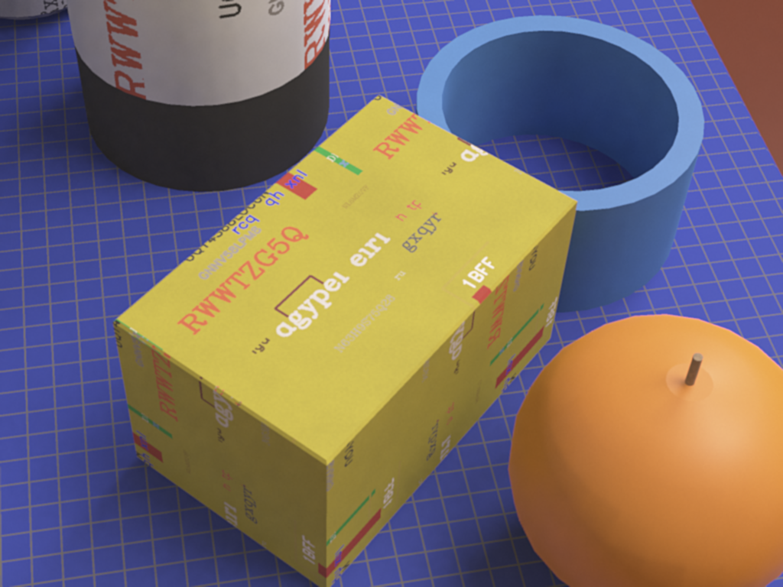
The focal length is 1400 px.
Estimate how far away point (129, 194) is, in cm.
48.2
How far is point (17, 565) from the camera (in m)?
0.388
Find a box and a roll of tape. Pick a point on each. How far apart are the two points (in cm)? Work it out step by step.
Box: at (344, 333), depth ≈ 36.3 cm
Roll of tape: at (590, 108), depth ≈ 49.3 cm
Difference in the image plane ≈ 11.2 cm
Depth difference = 49.3 − 36.3 = 13.0 cm
Straight-line distance = √(difference in the image plane² + depth difference²) = √(11.2² + 13.0²) = 17.2 cm
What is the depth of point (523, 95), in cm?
49.3
